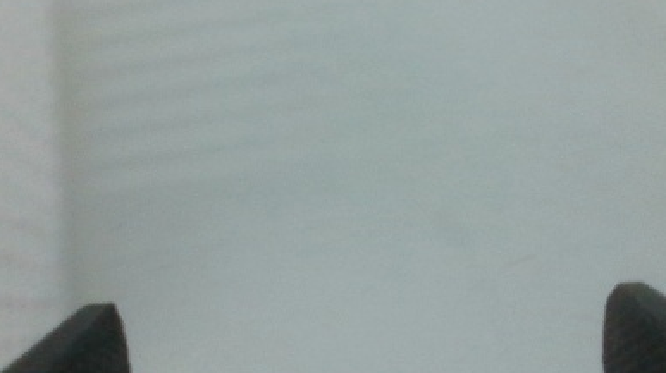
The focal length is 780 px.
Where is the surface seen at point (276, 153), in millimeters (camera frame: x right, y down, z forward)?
(-29, -17, 400)

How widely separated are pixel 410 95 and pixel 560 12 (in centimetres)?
9.5

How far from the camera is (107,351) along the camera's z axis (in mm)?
108

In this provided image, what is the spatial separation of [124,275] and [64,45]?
12.9cm

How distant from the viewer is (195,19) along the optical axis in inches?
16.53

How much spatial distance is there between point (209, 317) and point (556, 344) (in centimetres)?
16.7

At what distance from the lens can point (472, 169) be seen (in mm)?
396

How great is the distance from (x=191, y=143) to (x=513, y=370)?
195mm

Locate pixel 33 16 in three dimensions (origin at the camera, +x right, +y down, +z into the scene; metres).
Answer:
(-0.149, -0.085, 0.390)

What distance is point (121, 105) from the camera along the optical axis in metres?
0.41

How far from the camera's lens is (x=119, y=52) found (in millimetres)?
416

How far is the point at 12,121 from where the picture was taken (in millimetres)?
324

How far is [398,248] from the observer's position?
1.271 feet

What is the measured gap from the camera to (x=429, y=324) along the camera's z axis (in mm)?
378

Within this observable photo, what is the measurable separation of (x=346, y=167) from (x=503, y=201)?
0.08 m

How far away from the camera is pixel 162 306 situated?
382 mm

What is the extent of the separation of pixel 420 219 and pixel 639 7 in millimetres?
168

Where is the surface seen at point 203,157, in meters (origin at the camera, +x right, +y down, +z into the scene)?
(-0.066, -0.015, 0.401)
